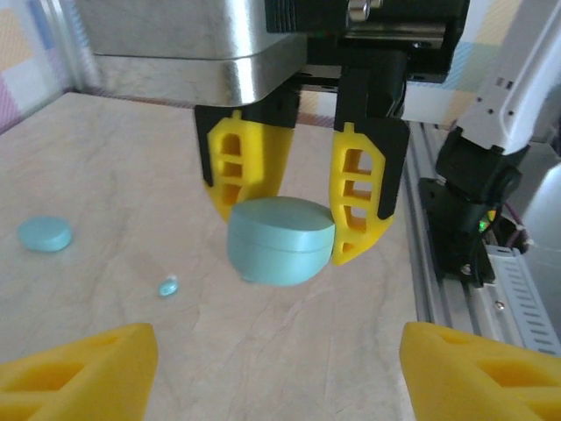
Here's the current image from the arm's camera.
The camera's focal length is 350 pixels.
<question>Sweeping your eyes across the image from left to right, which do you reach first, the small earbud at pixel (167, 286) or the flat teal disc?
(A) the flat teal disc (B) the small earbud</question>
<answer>(A)</answer>
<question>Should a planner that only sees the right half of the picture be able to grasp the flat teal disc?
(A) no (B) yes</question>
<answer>(A)</answer>
